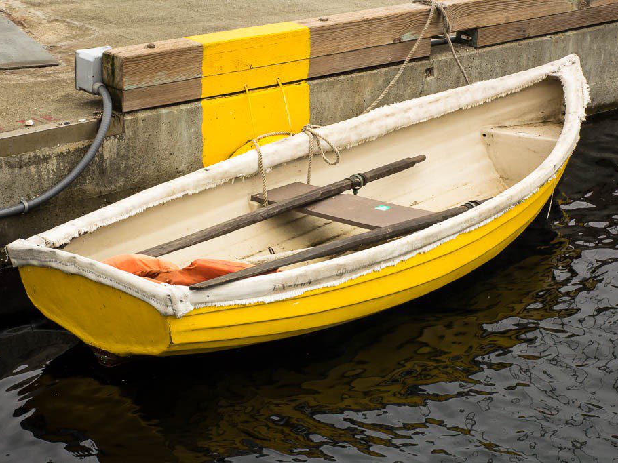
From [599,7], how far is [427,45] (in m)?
2.47

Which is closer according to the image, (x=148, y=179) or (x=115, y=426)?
(x=115, y=426)

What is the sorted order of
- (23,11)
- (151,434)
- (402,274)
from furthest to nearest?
(23,11) → (402,274) → (151,434)

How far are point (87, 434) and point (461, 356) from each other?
2126 millimetres

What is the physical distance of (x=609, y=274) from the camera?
5.48m

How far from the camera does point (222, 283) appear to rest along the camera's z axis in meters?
3.92

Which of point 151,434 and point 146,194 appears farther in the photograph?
point 146,194

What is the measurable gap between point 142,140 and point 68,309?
176cm

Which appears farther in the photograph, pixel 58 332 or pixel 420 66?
pixel 420 66

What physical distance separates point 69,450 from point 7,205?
195 centimetres

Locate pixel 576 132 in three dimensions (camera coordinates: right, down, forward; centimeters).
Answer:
(200, -74, 591)

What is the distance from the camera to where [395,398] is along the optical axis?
4208mm

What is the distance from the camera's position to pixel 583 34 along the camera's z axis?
27.0ft

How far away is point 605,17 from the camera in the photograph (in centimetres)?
834

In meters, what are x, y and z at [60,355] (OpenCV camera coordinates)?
(-1.44, 0.72, 4.53)

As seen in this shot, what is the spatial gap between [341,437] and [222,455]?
592 millimetres

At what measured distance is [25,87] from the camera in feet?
19.4

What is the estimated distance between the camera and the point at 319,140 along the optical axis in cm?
544

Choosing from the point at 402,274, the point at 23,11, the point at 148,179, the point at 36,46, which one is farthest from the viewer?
the point at 23,11

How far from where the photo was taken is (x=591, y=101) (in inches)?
340

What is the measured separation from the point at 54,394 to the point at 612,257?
392cm

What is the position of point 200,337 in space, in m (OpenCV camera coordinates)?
(-0.55, 0.54, 3.97)

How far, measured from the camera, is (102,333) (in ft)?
13.3
